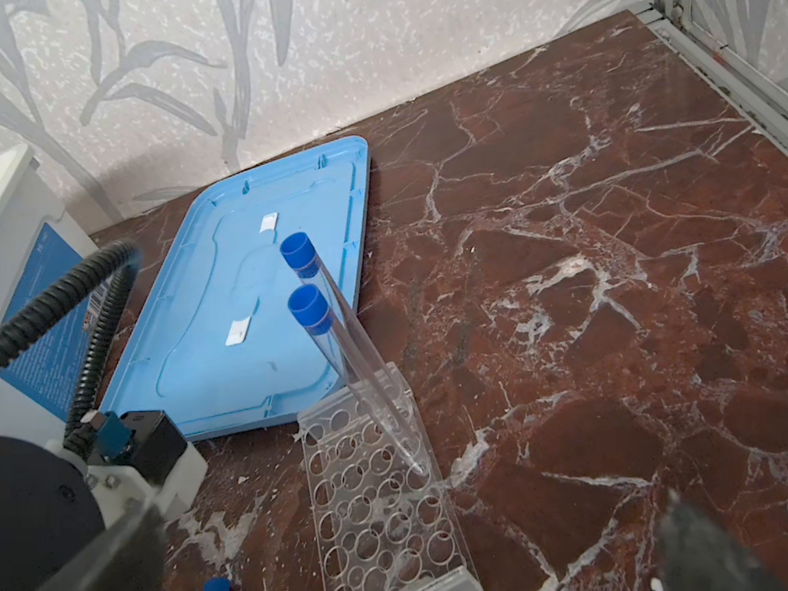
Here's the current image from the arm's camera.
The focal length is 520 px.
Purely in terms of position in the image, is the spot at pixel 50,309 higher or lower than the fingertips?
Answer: higher
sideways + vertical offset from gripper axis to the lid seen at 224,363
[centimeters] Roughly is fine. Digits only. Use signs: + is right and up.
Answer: (-16, -22)
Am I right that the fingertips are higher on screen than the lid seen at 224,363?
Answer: no
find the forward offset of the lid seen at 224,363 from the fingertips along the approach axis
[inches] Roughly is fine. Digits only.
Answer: 12
